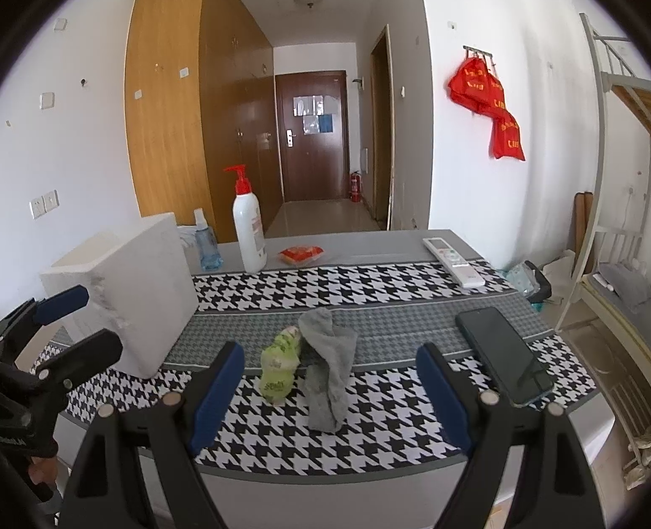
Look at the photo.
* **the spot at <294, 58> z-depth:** 287.0 cm.
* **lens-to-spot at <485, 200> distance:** 129.2 cm.
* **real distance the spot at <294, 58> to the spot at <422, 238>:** 381.5 cm.
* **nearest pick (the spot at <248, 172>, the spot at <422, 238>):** The spot at <422, 238>.
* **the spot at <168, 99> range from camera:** 108.4 cm.
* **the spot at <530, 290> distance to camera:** 118.5 cm.
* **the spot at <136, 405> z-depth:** 20.9 cm.
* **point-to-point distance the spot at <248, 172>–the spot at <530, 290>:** 233.9 cm.
